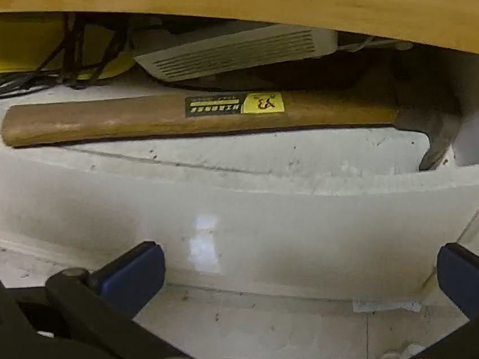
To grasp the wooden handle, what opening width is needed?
1.0 inches
